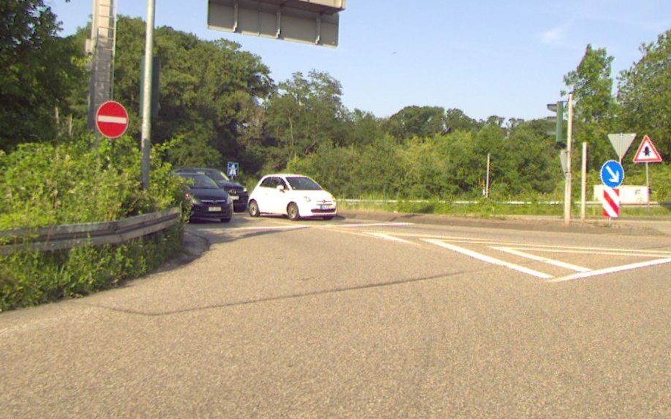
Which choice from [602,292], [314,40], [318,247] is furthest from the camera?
[314,40]

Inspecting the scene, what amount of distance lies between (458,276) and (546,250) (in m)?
4.14

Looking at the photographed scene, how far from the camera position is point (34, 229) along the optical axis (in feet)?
28.0

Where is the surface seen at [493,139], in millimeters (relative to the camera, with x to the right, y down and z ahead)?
(13615, -5918, 65087)

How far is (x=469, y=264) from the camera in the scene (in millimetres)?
12233

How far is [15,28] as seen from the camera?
12460mm

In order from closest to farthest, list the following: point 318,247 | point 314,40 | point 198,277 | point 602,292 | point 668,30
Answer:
1. point 602,292
2. point 198,277
3. point 318,247
4. point 314,40
5. point 668,30

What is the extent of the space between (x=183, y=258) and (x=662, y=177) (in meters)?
34.8

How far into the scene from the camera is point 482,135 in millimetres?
65411

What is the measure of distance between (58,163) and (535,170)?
74.7 m

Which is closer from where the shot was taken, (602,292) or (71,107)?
(602,292)

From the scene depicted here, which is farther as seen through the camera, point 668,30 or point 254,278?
point 668,30

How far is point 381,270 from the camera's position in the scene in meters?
11.4

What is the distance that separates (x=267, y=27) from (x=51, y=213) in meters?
14.6

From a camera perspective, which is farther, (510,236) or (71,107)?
(510,236)

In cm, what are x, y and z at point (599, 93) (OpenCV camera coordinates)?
(1507, -645, 4310)

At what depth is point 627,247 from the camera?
15.1m

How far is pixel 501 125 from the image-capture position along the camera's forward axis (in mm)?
67513

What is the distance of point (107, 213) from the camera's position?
34.3ft

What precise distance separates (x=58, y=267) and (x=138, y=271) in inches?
60.4

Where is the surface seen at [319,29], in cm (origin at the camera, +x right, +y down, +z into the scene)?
(-55, -566, 2353)

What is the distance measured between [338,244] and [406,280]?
16.5 ft

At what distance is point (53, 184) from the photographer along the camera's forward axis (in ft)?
34.9
